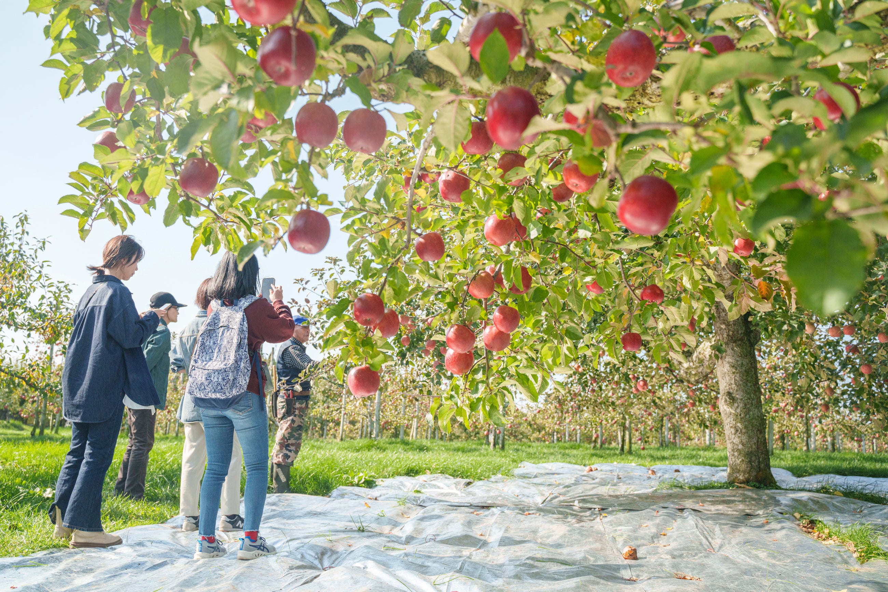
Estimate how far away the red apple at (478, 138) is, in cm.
150.2
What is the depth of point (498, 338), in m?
2.053
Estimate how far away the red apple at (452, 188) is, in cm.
193.2
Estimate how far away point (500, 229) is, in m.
1.895
